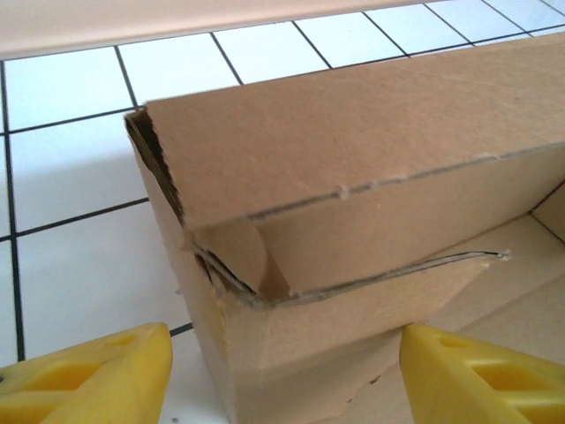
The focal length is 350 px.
**Question:** Of pixel (535,327) and pixel (410,350), which sits deeper in the scene?
**Answer:** My answer is pixel (535,327).

**Question:** How far off is pixel (96,39) from whoever took this picture?
**Answer:** I'd say 35.6cm.

**Question:** Pick the farther one: pixel (549,28) or pixel (18,347).
**Answer:** Pixel (549,28) is further away.

